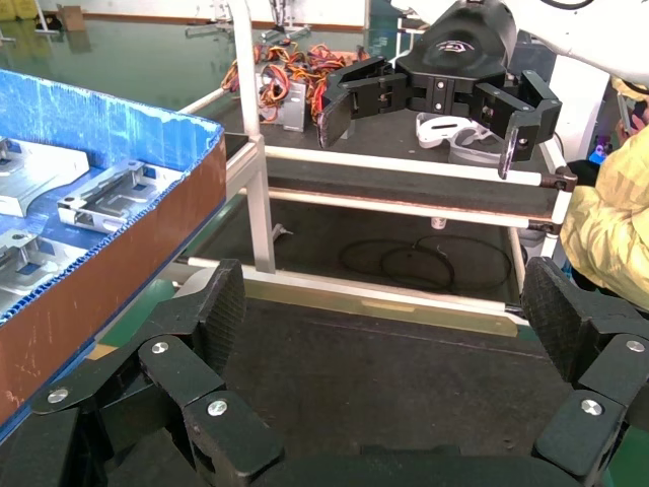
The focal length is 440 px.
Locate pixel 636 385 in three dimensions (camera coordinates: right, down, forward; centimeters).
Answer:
(6.4, 2.9, 8.5)

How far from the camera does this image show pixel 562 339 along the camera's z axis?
0.125 m

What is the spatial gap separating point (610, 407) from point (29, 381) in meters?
0.287

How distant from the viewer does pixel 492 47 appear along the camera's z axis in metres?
0.297

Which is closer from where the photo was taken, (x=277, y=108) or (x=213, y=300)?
(x=213, y=300)

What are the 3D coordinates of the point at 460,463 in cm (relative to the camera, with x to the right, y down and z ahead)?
(2.2, 3.5, 6.8)

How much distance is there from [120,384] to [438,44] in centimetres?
29.4

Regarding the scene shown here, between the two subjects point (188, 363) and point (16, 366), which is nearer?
point (188, 363)

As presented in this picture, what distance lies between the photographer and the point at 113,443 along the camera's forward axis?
0.336 feet

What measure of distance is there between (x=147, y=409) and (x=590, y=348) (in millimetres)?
112

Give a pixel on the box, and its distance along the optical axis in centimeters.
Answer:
(80, 294), 28.0 centimeters

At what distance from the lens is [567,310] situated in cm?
12.2

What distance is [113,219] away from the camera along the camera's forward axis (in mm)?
425

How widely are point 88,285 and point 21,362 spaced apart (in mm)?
55

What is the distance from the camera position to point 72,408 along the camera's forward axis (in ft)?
0.304

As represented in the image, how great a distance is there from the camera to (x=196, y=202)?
1.331ft

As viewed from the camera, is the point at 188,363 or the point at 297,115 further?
the point at 297,115

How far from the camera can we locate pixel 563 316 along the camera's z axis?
0.125 m
